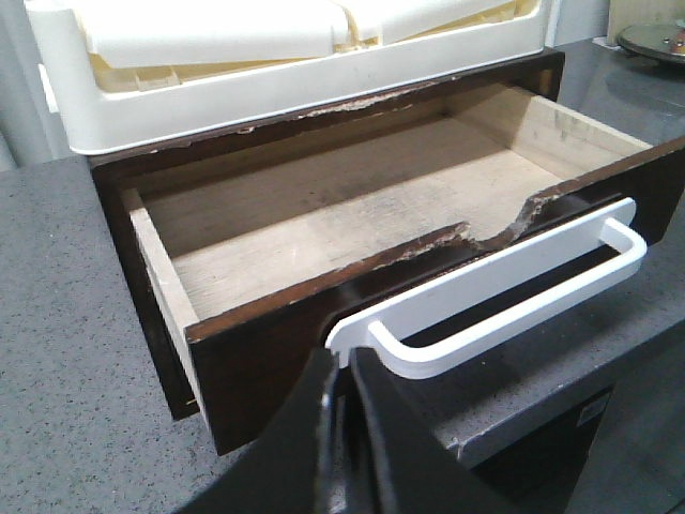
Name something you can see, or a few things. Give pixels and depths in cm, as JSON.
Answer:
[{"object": "drawer", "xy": [320, 202], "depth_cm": 39.3}, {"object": "cream plastic crate", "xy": [267, 64], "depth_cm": 31.1}]

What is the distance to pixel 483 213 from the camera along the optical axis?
379mm

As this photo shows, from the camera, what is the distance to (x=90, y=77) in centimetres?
26.1

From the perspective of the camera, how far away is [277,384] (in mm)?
230

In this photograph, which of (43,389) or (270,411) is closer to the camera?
(270,411)

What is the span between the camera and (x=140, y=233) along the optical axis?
0.278 metres

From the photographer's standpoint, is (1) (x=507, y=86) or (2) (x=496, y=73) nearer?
(2) (x=496, y=73)

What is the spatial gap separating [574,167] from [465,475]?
0.380 metres

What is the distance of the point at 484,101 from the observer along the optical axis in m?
0.461

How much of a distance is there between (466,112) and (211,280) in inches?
11.36

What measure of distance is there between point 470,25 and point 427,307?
216 mm

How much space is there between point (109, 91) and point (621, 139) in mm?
321

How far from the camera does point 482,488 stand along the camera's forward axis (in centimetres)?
6.2

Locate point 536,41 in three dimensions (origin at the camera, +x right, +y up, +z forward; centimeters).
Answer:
(14.4, 14.3, 39.4)

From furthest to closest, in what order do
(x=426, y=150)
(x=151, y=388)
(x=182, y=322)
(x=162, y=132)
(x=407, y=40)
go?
(x=426, y=150)
(x=151, y=388)
(x=407, y=40)
(x=162, y=132)
(x=182, y=322)

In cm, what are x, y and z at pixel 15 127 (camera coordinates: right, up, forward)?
(-43.4, 13.9, 70.1)

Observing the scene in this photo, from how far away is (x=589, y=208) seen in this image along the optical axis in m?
0.291

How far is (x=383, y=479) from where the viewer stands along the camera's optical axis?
2.52 inches
